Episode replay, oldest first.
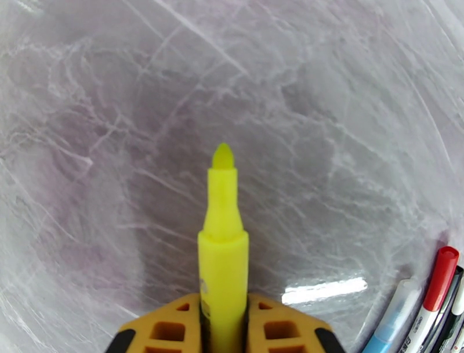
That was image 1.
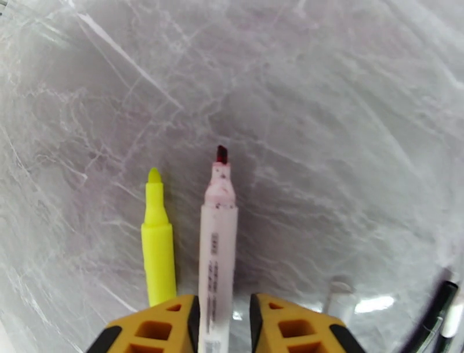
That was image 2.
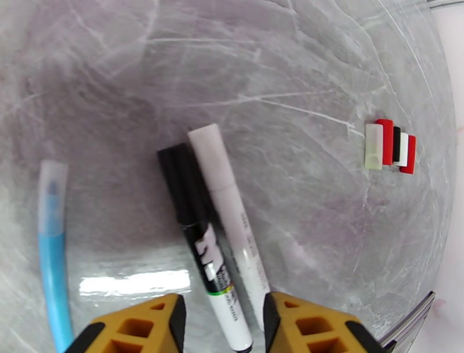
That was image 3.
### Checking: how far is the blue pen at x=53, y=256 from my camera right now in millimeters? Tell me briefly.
Around 95 mm.

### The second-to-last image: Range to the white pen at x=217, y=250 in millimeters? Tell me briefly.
Somewhere near 97 mm.

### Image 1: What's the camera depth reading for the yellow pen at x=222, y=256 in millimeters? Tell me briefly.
The yellow pen at x=222, y=256 sits about 64 mm away.

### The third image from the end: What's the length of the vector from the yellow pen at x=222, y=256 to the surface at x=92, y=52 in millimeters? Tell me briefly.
roughly 93 mm

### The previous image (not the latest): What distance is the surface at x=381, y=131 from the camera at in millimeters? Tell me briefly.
97 mm, roughly.

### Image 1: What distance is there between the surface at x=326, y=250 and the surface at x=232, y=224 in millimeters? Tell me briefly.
It's about 50 mm.

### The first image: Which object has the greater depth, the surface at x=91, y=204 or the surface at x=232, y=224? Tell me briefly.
Looks like the surface at x=91, y=204.

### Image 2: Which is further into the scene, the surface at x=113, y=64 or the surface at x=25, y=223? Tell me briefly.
Looks like the surface at x=25, y=223.

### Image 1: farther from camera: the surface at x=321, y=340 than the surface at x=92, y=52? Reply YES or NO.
NO.

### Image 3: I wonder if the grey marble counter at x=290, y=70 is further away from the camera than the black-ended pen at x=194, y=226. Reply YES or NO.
YES.

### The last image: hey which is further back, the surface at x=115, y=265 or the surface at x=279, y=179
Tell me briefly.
Probably the surface at x=279, y=179.

